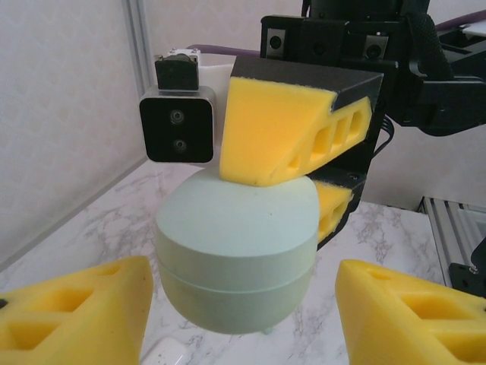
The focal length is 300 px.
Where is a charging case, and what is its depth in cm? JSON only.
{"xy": [237, 243], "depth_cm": 5.7}
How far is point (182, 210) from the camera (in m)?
0.07
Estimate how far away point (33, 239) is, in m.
0.56
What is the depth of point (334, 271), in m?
0.51
